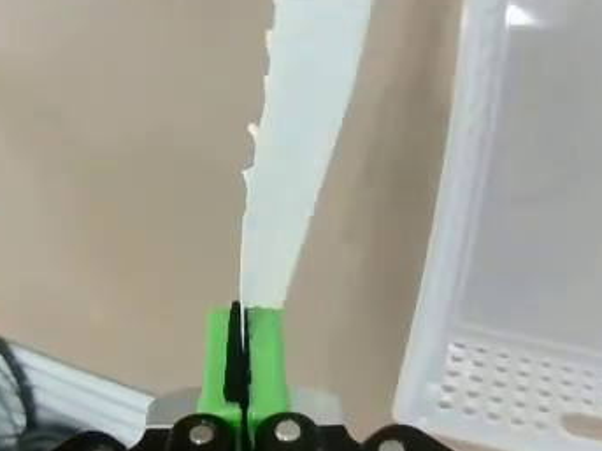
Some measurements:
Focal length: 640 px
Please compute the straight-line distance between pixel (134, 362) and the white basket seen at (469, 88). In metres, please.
~0.310 m

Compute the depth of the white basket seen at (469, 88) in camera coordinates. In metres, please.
~0.248 m

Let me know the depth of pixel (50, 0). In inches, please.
~13.9 in

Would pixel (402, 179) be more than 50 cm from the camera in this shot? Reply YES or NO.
NO

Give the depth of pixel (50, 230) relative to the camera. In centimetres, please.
~42.2 cm

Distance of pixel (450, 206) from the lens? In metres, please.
~0.252 m

